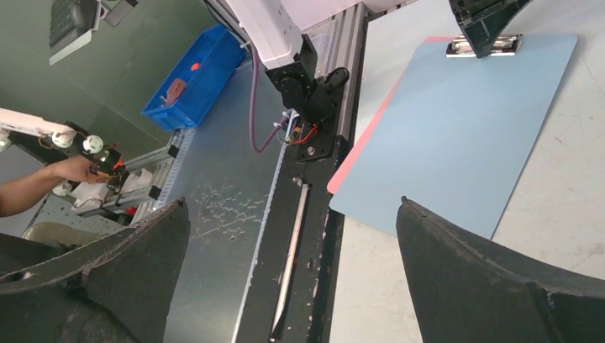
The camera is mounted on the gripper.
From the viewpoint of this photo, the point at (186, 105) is 0.888 m away.
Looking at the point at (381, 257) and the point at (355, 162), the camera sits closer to the point at (381, 257).
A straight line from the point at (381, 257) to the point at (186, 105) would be 0.644 m long.
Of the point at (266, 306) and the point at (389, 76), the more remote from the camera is the point at (389, 76).
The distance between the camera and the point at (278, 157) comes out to 0.664 m.
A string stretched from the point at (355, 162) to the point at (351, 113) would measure 0.122 m.
